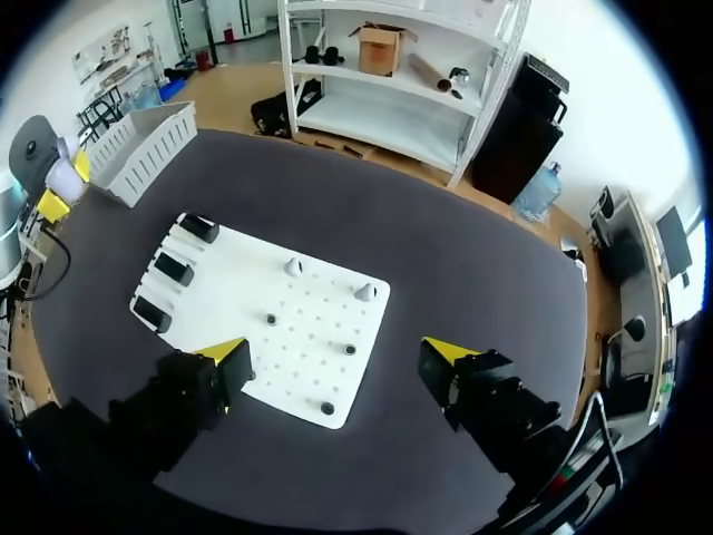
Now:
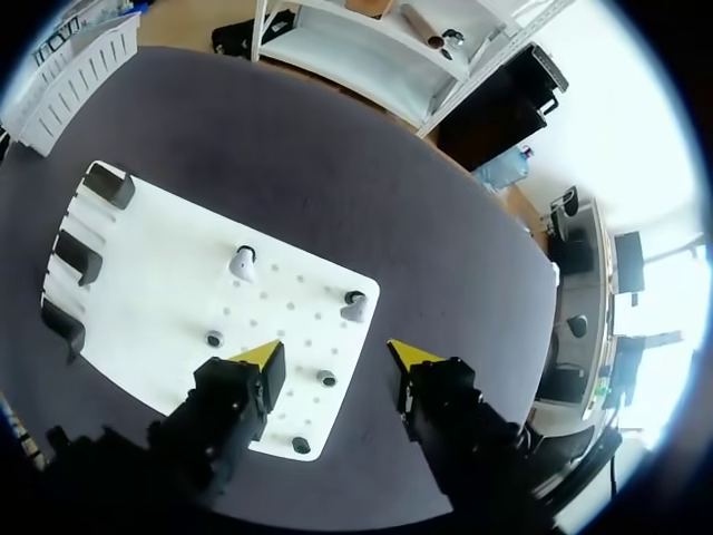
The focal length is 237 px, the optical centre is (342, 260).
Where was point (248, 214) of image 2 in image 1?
[297, 245]
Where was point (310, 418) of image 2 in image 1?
[337, 385]
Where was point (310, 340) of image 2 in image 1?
[339, 323]
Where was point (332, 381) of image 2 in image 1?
[353, 351]
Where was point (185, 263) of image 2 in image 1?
[255, 274]
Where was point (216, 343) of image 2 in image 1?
[273, 323]
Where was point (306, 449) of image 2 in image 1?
[332, 413]
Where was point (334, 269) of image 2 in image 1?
[357, 275]
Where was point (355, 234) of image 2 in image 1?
[371, 253]
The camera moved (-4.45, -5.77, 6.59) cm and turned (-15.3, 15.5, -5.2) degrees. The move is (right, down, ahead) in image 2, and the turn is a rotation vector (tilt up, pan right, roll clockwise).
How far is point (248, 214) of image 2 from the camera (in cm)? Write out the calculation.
Match in image 1: (297, 245)
Lens distortion: small
Without the rotation = (297, 245) rotated by (15.3, -15.5, 5.2) degrees = (225, 165)
Disparity in y = 165 - 214 = -49 px
Pixels from centre = 165 - 260 = -95 px
Depth = (focal length * move down - pixels from centre * move ahead) / disparity = (237 * (-5.77) - (-95) * 6.59) / (-49) = (-1367.49 - (-626.05)) / (-49) = -741.44 / (-49) = 15.1 cm
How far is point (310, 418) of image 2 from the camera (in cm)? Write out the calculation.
Match in image 1: (337, 385)
Lens distortion: too large to triangulate
Depth: about 14.3 cm
